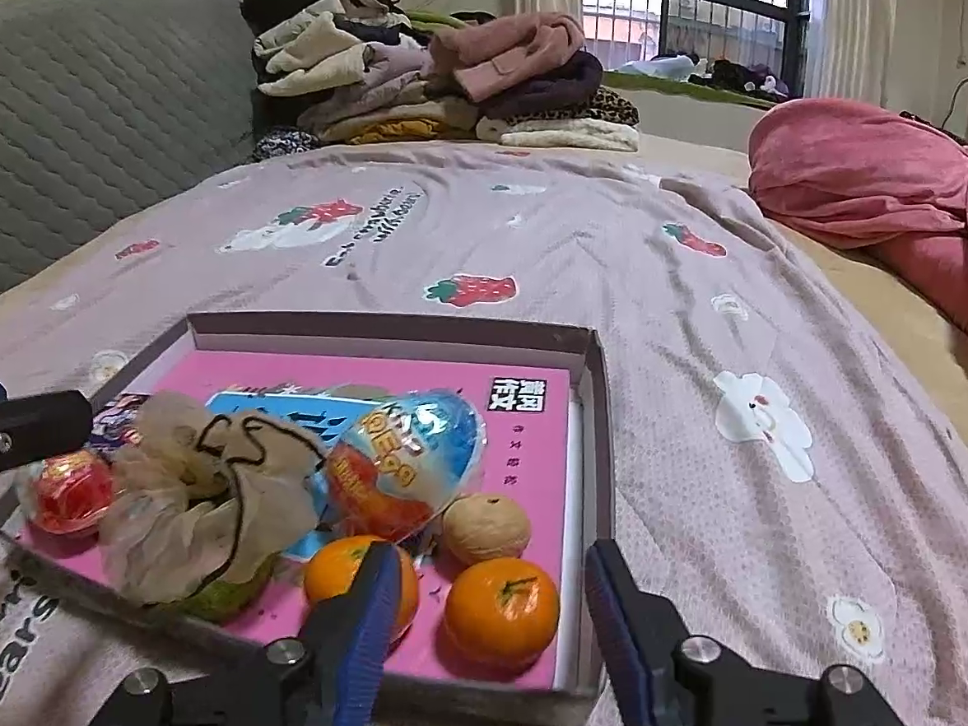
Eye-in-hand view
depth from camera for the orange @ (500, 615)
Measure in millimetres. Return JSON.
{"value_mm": 150}
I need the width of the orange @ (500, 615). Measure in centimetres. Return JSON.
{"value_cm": 3.6}
